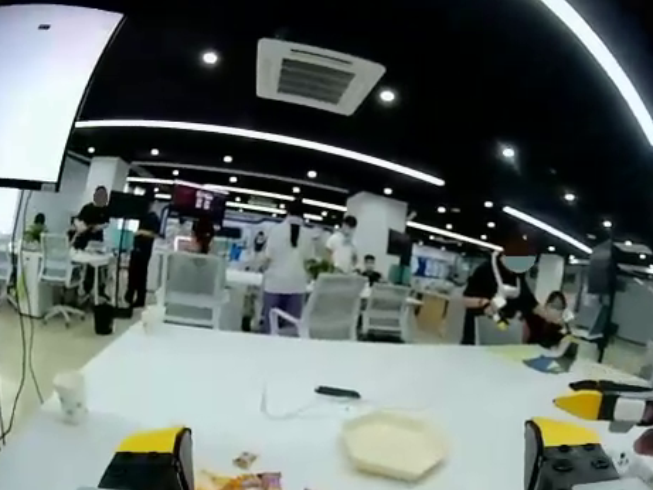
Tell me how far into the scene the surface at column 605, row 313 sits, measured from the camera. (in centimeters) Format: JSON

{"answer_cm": 136.0}

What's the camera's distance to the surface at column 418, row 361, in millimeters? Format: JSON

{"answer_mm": 1058}

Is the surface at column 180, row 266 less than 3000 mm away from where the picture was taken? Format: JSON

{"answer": true}

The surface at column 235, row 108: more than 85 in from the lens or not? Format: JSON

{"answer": true}

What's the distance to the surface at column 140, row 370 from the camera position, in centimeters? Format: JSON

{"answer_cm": 62.2}

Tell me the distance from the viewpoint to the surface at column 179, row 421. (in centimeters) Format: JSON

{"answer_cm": 45.7}

